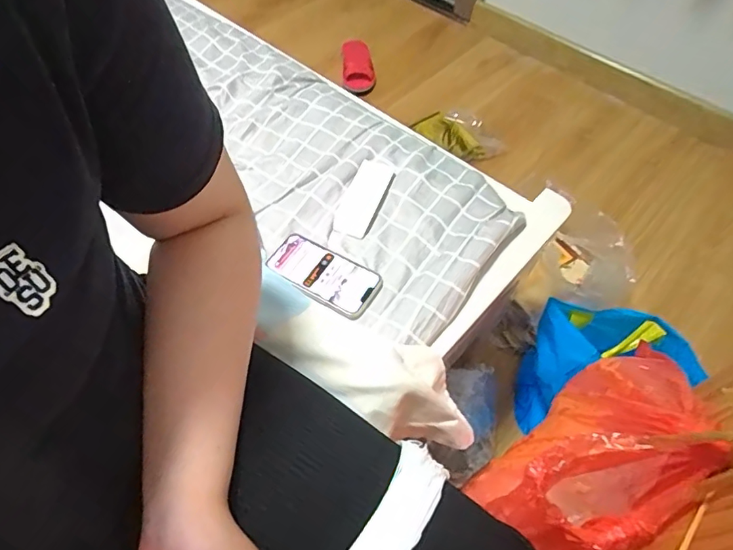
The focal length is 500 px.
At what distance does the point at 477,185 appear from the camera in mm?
741

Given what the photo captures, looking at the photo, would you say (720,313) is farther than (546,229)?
Yes

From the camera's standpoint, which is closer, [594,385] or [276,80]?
[594,385]

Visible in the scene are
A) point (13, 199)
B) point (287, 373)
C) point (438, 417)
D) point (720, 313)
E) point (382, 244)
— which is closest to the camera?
point (13, 199)

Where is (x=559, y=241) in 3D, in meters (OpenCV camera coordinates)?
(0.414, -0.072, 1.119)

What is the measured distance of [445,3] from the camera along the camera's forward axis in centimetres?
188.6

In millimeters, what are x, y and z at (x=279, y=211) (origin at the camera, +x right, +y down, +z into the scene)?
(-125, -90, 702)

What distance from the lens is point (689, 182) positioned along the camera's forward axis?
134.7 cm

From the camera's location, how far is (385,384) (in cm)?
48.2

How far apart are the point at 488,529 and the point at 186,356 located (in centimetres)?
25.8

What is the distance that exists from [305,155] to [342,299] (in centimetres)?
26.6

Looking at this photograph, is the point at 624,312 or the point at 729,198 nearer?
the point at 624,312

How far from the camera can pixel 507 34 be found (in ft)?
5.263

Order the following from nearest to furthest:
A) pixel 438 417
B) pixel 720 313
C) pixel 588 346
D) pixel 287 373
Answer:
1. pixel 287 373
2. pixel 438 417
3. pixel 588 346
4. pixel 720 313

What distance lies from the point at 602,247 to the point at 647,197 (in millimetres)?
467

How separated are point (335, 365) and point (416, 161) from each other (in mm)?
387

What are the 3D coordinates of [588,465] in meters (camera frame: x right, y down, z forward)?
(0.183, 0.158, 0.432)

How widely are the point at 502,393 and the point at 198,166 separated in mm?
863

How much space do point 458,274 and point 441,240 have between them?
7.0 cm

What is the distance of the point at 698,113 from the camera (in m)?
1.421

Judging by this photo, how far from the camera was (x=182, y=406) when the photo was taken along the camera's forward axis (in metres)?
0.324

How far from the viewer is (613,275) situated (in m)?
1.047

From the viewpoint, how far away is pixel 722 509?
1.151ft
